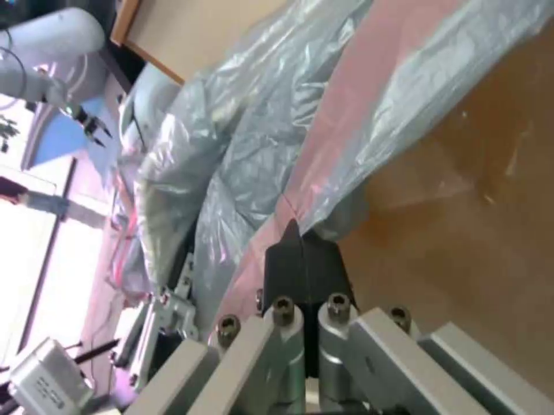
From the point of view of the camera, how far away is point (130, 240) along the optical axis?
0.868 m

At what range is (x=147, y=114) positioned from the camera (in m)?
1.255

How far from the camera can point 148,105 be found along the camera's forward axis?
1.254 metres

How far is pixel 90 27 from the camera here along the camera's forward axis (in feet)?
3.748

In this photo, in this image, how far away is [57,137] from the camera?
2.654 m

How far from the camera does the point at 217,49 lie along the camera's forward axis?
0.448 meters
